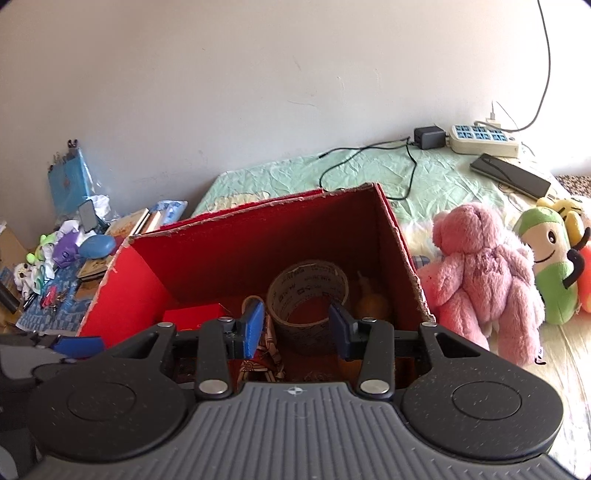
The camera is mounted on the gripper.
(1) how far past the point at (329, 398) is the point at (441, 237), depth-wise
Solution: 133 millimeters.
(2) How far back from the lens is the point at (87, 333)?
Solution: 164 millimeters.
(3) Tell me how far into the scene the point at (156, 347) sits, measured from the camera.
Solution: 68 millimeters.
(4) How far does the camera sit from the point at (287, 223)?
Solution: 226 millimeters.
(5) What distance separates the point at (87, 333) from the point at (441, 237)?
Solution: 291 millimeters.
